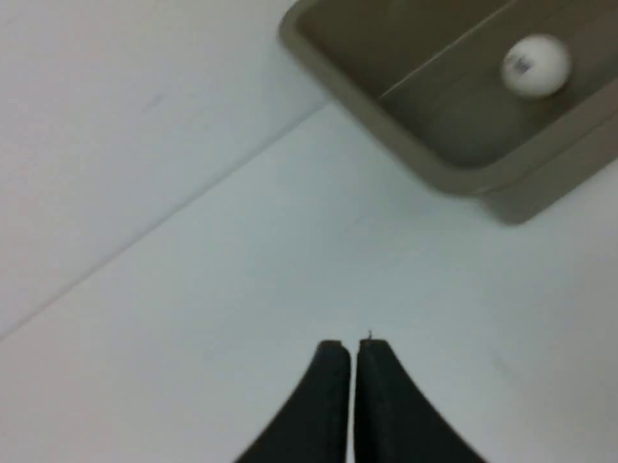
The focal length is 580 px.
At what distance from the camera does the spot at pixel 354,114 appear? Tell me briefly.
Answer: Somewhere near 32.8 centimeters.
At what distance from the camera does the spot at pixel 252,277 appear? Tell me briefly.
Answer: Somewhere near 38.9 centimeters.
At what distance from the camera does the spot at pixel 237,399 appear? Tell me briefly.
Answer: Somewhere near 33.9 centimeters.
